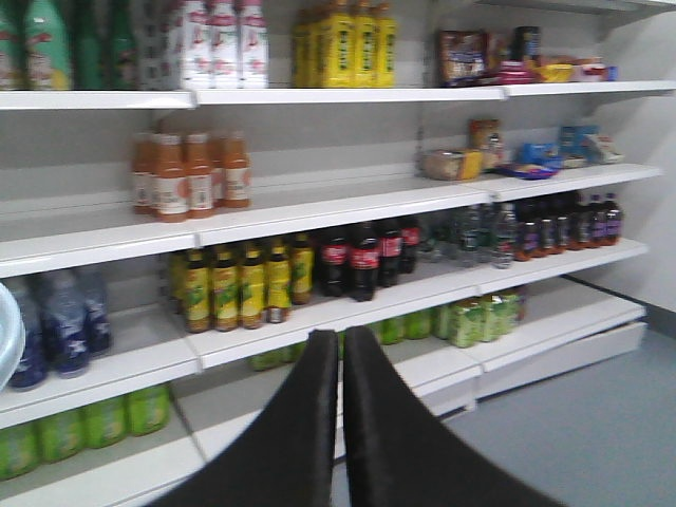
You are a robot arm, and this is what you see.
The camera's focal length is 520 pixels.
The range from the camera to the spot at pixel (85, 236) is 3.6 feet.
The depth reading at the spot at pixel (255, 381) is 5.1 feet.
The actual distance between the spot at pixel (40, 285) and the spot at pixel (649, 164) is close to 7.1 feet.
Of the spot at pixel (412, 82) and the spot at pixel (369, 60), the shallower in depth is the spot at pixel (369, 60).
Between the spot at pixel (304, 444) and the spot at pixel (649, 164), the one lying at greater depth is the spot at pixel (649, 164).
